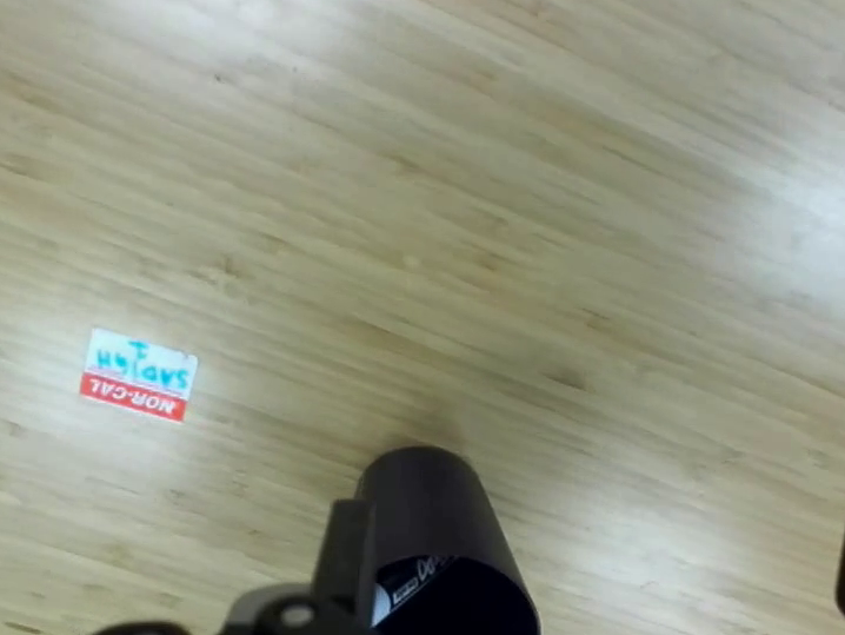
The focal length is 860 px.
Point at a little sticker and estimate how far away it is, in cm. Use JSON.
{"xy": [140, 374], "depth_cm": 42.2}
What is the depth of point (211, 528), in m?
0.459
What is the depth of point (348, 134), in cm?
38.5
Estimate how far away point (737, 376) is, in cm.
44.5
